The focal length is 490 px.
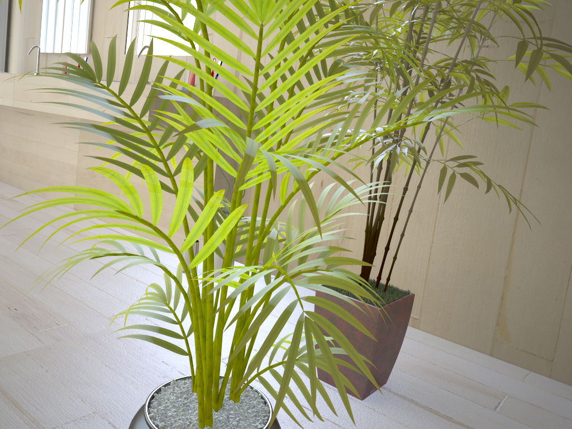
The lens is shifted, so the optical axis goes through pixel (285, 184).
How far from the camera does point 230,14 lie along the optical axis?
53 centimetres

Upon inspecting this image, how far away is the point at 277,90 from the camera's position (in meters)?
0.65

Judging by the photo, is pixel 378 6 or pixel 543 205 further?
pixel 543 205

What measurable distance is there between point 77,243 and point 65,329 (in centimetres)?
97

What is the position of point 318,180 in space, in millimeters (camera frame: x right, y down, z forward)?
(139, -20, 2104)

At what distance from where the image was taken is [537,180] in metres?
1.58

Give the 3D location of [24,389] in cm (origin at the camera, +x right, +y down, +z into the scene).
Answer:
(-61, 48, 115)

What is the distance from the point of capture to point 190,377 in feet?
2.96

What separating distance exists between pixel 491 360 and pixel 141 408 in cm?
126

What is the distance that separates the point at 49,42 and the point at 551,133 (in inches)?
128

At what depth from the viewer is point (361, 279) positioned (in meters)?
0.91

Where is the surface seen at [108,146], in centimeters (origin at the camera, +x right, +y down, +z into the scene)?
(-25, -5, 71)

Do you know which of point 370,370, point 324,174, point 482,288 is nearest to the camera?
point 370,370

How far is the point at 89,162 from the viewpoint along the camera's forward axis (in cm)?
296

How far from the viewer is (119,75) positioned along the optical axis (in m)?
2.99

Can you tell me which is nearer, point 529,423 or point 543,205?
point 529,423

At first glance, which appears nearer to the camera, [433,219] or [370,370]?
[370,370]

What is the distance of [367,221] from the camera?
1337 millimetres

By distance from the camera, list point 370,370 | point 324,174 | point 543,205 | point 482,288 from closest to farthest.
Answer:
point 370,370, point 543,205, point 482,288, point 324,174

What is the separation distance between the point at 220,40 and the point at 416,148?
3.85 feet

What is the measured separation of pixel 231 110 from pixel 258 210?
0.48 metres

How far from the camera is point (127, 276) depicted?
2000 millimetres

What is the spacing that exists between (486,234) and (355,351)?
127 centimetres
